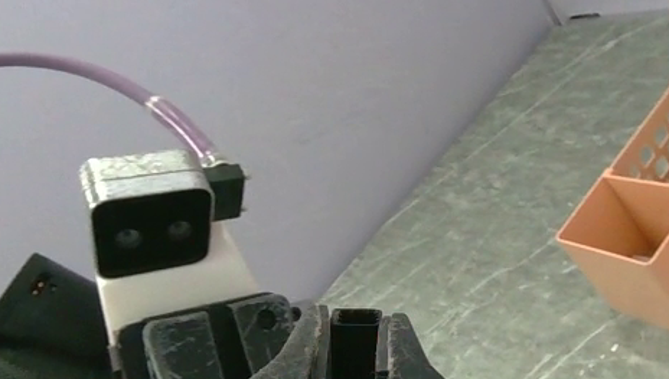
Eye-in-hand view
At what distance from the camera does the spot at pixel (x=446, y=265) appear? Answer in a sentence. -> The z-distance from the camera to the spot at pixel (x=446, y=265) is 660 mm.
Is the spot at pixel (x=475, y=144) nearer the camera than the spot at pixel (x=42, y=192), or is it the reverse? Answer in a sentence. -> Between the spot at pixel (x=475, y=144) and the spot at pixel (x=42, y=192), the lens is nearest to the spot at pixel (x=42, y=192).
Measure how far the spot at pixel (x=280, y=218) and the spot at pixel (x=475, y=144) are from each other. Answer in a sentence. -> The vector from the spot at pixel (x=280, y=218) to the spot at pixel (x=475, y=144) has a length of 261 mm.
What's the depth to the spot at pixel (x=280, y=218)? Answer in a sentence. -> The estimated depth of the spot at pixel (x=280, y=218) from the camera is 779 mm.
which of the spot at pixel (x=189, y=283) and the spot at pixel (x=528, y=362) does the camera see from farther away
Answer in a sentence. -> Of the spot at pixel (x=189, y=283) and the spot at pixel (x=528, y=362), the camera is farther from the spot at pixel (x=528, y=362).
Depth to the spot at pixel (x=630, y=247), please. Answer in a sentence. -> Seen from the camera, the spot at pixel (x=630, y=247) lies at a depth of 461 mm.
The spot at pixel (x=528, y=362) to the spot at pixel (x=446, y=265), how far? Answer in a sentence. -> The distance from the spot at pixel (x=528, y=362) to the spot at pixel (x=446, y=265) is 184 mm.
